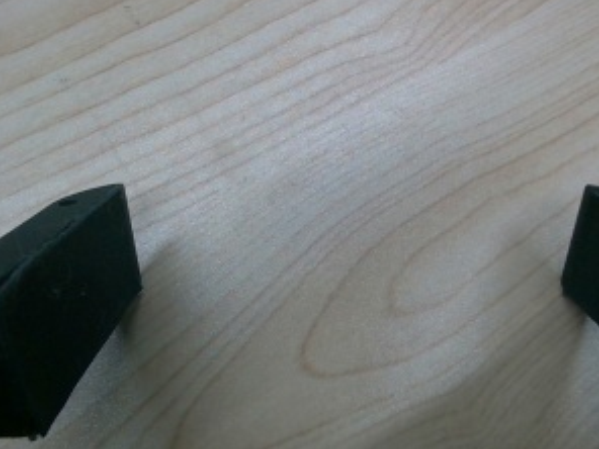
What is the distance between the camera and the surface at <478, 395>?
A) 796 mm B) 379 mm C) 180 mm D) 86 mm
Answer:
D) 86 mm
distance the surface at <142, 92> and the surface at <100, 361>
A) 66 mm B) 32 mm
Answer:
A) 66 mm
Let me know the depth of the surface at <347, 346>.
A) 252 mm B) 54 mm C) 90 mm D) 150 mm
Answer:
C) 90 mm
